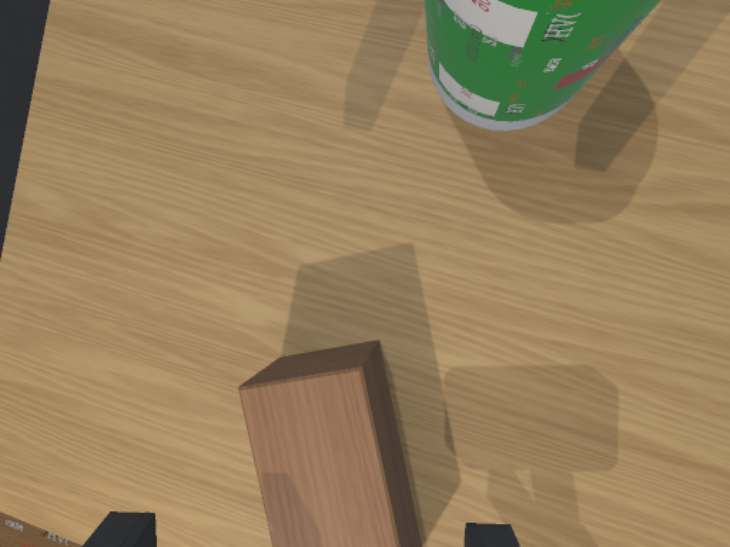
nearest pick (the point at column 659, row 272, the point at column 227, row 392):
The point at column 659, row 272.
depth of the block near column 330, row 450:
16.1 centimetres.
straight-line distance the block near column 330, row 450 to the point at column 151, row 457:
11.4 centimetres.
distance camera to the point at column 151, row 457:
22.4 centimetres.
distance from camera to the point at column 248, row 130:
20.6 centimetres.
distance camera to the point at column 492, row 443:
19.8 centimetres.
